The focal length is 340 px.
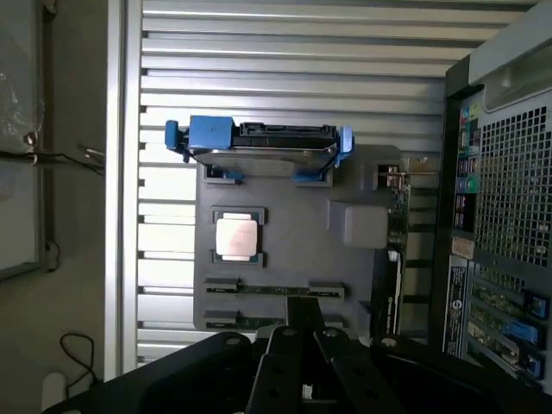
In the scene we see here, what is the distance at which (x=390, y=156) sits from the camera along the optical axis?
358 mm

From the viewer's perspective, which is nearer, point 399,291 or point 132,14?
point 399,291

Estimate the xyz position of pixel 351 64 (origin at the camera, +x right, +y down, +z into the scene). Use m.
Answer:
(0.082, -0.158, 0.362)

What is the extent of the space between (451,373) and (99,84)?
1378 millimetres

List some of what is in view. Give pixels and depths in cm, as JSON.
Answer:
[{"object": "CPU", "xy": [236, 234], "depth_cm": 35.1}, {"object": "ram", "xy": [274, 291], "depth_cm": 36.5}, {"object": "hard drive", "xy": [258, 145], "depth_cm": 21.3}, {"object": "case", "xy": [510, 172], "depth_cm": 26.7}, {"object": "grey holder", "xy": [293, 250], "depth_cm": 36.4}, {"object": "green card", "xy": [397, 232], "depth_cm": 29.4}]

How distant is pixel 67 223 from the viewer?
122.4cm

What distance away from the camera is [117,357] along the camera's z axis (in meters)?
0.381

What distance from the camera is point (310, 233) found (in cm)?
36.3

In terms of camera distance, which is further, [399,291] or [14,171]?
[14,171]

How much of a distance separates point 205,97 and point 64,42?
1159 mm

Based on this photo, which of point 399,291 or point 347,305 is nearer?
point 399,291

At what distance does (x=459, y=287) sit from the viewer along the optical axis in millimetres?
351

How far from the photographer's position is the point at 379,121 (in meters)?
0.364

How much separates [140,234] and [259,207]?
137 mm

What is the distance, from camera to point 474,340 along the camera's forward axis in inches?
13.07

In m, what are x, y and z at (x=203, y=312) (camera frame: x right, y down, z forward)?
(-0.078, 0.111, 0.370)

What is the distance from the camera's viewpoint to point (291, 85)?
1.199 ft

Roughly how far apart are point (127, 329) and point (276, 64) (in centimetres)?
33.7
